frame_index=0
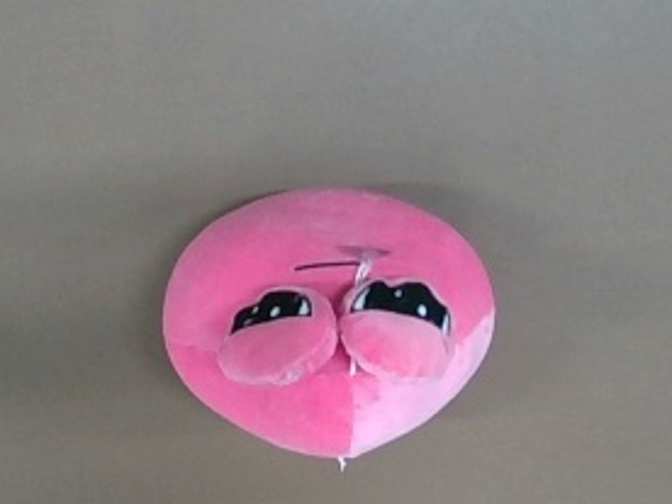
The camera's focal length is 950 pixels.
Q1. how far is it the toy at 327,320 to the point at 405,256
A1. Roughly 81 millimeters

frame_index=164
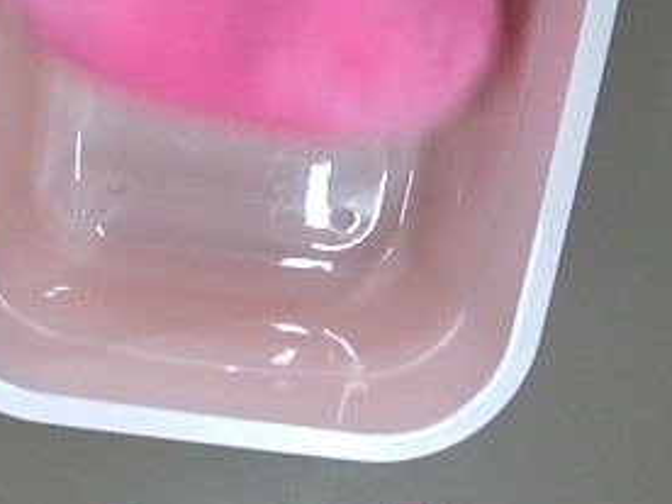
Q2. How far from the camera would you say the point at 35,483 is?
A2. Roughly 500 millimeters

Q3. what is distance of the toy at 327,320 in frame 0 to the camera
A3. Roughly 440 millimeters

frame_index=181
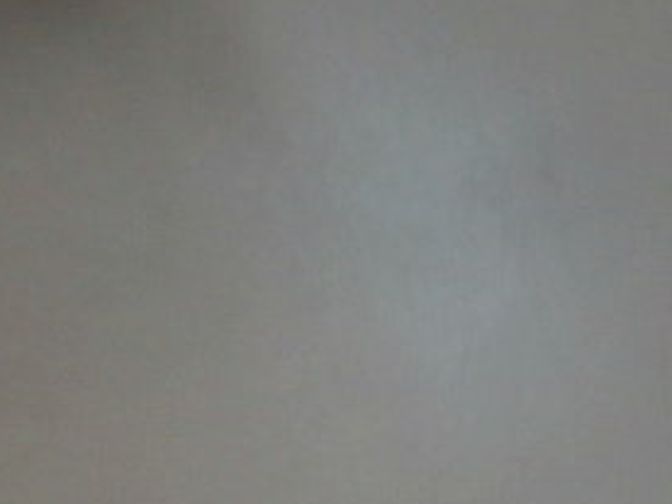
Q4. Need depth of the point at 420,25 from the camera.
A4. Roughly 511 millimeters

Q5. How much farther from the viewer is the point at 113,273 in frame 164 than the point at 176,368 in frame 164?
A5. Roughly 70 millimeters

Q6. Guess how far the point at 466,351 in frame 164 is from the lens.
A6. Roughly 370 millimeters

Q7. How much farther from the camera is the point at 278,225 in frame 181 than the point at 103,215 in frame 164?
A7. 85 millimeters

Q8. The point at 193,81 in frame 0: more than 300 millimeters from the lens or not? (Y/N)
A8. Y

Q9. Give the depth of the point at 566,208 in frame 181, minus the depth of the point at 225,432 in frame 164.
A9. 202 millimeters

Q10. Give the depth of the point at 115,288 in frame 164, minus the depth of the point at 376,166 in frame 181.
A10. -106 millimeters

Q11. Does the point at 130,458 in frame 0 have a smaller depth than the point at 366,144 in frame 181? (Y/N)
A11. N

